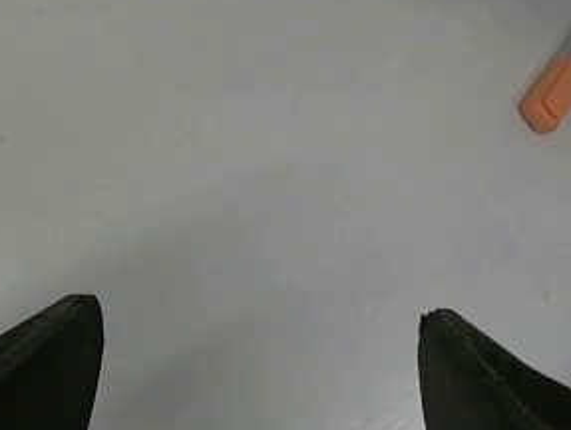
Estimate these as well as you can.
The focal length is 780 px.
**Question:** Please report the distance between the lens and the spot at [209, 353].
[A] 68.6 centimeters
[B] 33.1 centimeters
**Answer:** B

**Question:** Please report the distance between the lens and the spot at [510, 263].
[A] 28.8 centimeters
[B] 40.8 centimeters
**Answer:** B

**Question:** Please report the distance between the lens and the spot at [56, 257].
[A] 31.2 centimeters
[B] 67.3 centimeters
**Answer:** A

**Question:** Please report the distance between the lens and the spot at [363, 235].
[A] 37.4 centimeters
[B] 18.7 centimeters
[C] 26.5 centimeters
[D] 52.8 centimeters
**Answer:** A

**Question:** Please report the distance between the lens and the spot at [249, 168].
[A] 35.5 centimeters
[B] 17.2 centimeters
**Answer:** A

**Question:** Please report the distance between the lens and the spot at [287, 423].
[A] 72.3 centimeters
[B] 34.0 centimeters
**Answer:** B

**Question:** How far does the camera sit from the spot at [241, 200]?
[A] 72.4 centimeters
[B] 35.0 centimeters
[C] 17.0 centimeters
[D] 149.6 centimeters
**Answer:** B

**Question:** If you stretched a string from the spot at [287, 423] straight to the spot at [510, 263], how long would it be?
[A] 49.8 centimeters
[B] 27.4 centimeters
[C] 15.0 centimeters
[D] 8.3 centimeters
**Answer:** C

